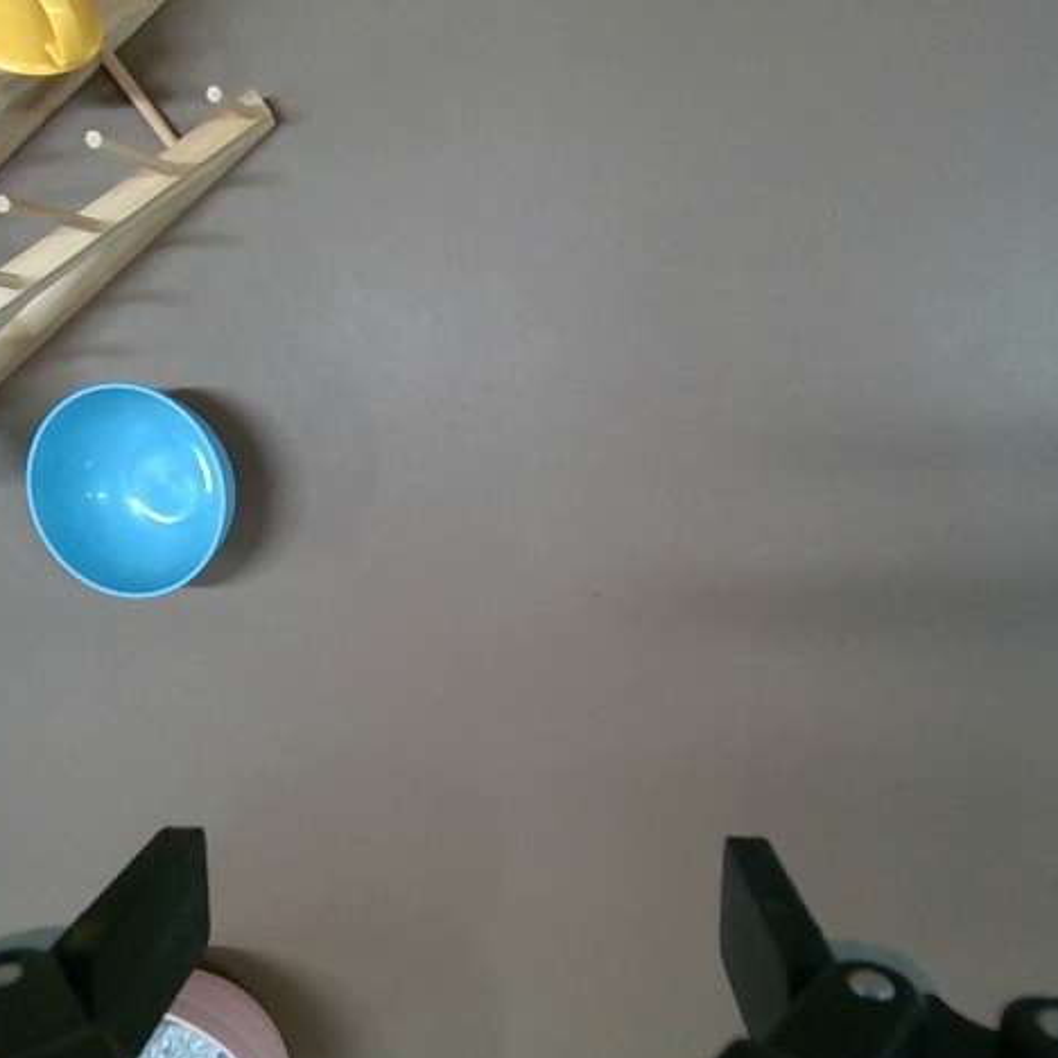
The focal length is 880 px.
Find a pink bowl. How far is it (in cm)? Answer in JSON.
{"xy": [222, 1029], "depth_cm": 58.1}
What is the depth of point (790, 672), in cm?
56.6
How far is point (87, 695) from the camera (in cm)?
63.6
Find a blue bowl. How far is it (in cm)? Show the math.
Pixel: (129, 487)
Edge pixels: (43, 424), (214, 557)
Span in pixels = √((214 - 43)² + (557 - 424)²) = 217 px
True span ≈ 13.2 cm
Distance from the camera = focal length · true span / span in pixels = 880 · 13.2 / 217 = 53.5 cm
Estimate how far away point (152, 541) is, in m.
0.587
